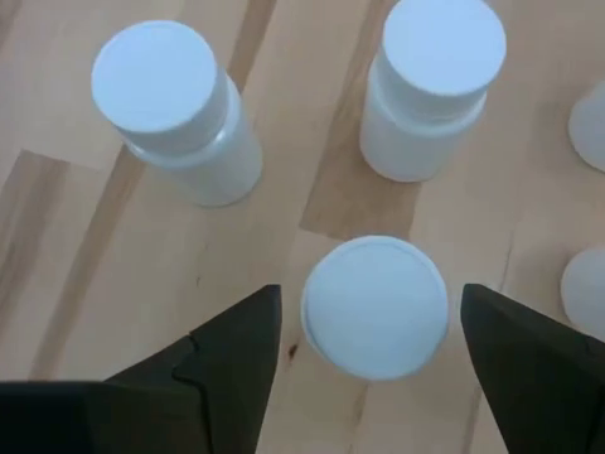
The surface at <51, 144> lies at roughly 0.192 metres from the camera.
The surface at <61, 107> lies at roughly 0.196 metres from the camera.
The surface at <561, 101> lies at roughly 0.181 metres from the camera.
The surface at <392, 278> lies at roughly 0.100 metres from the camera.
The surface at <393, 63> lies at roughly 0.113 metres from the camera.
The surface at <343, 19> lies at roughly 0.197 metres from the camera.
